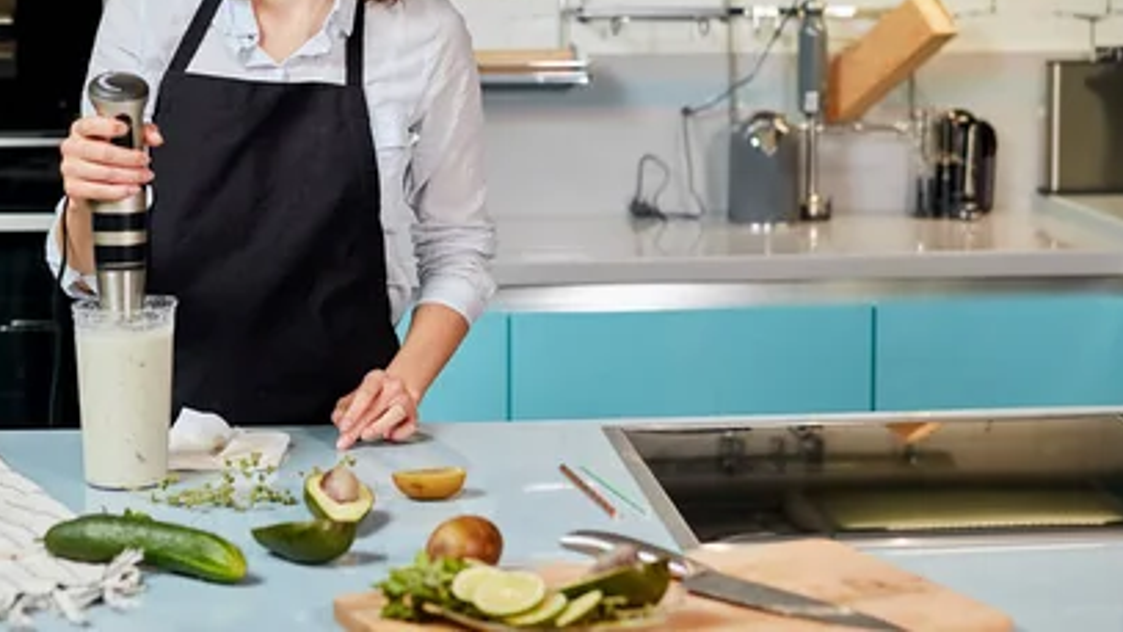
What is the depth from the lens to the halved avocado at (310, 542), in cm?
189.1
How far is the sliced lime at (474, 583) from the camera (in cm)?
168.4
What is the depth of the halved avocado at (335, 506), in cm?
196.8
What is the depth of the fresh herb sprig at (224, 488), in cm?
209.6
